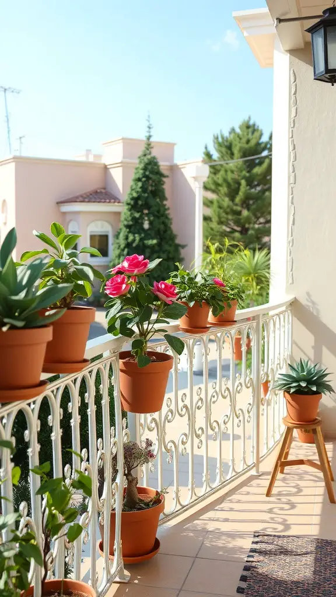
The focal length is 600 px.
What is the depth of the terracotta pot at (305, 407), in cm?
310.4
